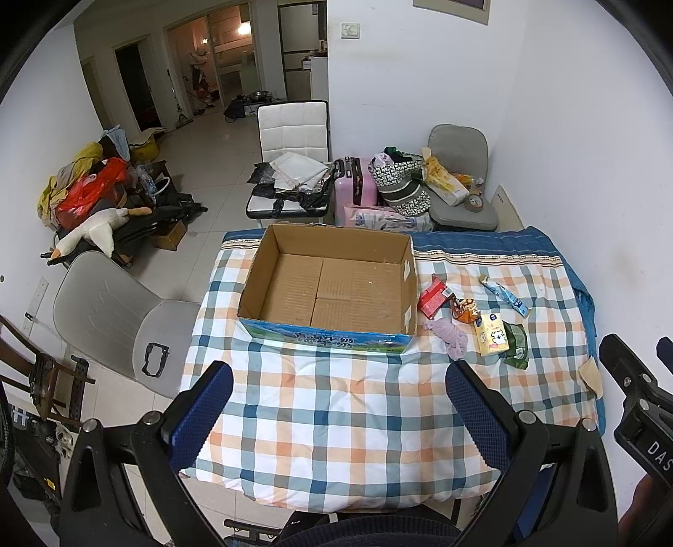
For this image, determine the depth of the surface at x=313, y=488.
About 0.36 meters.
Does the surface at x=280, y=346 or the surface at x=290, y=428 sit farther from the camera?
The surface at x=280, y=346.
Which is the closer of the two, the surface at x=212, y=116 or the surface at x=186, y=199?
The surface at x=186, y=199.
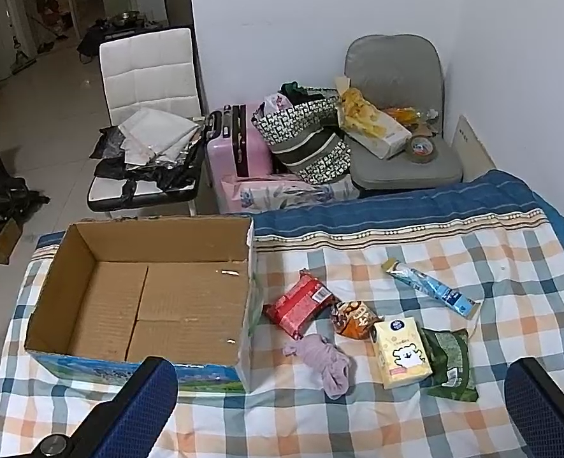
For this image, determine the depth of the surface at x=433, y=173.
About 1.27 meters.
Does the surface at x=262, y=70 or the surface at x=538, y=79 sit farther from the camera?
The surface at x=262, y=70.
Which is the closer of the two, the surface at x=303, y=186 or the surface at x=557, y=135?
The surface at x=557, y=135.
